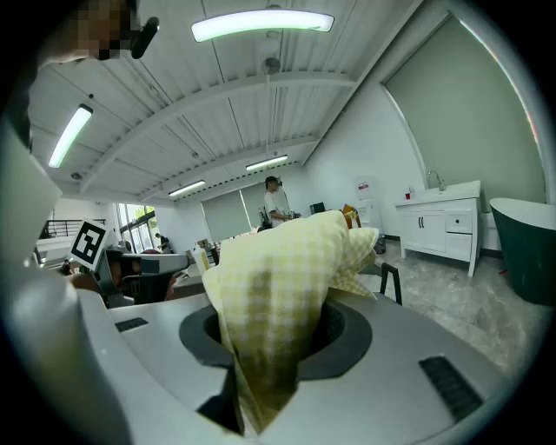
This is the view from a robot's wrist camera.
Give the depth of the spot at 230,176 relative to the camera. (Unit: m) Just the number.
Answer:
4.50
Range to the spot at 368,203 in m? Just the number.
Answer:
2.10
Depth reading at the spot at 326,124 in m? Just the number.
Answer:
2.57
Depth check: which is nearer the camera, the spot at 315,194 or the spot at 307,135?
Answer:
spot at 307,135
Work out how far the spot at 243,136 is from the camera's viewpoint. (Unit: m) Just the number.
Answer:
2.48
what depth is the spot at 353,222 at
(Unit: m) Just the number.
Answer:
1.86
